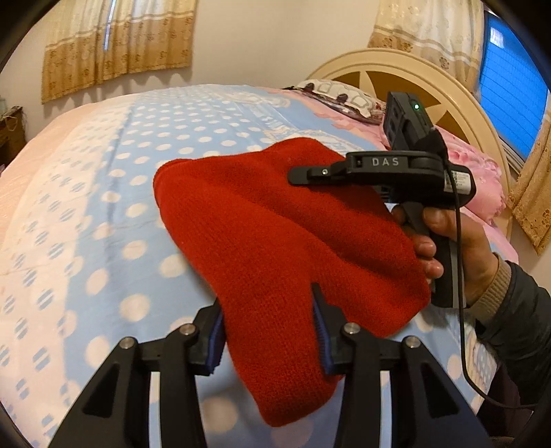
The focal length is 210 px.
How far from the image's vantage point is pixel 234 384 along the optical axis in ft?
0.42

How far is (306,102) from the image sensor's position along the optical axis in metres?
0.90

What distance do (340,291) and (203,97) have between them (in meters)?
0.92

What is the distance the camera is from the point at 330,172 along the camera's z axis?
15.8cm

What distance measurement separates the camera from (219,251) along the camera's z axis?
0.401 feet

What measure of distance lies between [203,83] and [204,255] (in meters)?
2.18

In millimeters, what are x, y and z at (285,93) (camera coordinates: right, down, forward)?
(93, -819, 1019)

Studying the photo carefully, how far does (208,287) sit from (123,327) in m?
0.09

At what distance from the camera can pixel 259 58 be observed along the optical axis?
5.241 ft

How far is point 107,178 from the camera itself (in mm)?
271

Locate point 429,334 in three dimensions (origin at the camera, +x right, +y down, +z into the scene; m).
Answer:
(0.197, 0.121, 0.180)

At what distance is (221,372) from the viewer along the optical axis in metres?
0.13

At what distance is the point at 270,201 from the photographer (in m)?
0.17

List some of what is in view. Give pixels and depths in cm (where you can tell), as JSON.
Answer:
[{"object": "plain red knit garment", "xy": [276, 234], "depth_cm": 13.4}, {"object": "headboard", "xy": [406, 69]}]

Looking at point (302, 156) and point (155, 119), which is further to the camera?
point (155, 119)

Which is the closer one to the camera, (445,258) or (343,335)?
(343,335)

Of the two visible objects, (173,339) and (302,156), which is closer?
(173,339)

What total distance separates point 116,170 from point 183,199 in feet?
0.87
